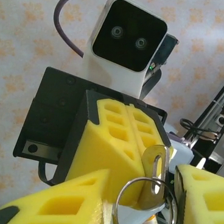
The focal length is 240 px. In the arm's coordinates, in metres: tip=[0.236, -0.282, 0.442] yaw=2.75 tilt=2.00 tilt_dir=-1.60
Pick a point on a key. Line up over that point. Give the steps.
Key: pixel (152, 176)
Where the gripper would land: (143, 182)
Offset right in the image ~ 0.002 m
Offset up in the image ~ 0.004 m
Image right, in the arm's axes = (cos(yaw), sin(yaw)) = (cos(2.75), sin(2.75)) = (-0.924, 0.382)
Image up, in the arm's axes = (-sin(yaw), cos(yaw)) = (-0.382, -0.924)
Move = offset right * image right + offset up * image up = 0.002 * (-0.924, 0.382) + 0.004 * (-0.382, -0.924) = (-0.003, -0.003) m
Goal = tip + move = (0.236, -0.282) + (-0.003, -0.003) = (0.233, -0.285) m
Distance to move = sqrt((-0.003)**2 + (-0.003)**2) = 0.004 m
Lined up before the move (within 0.02 m)? 0.004 < 0.02, so yes
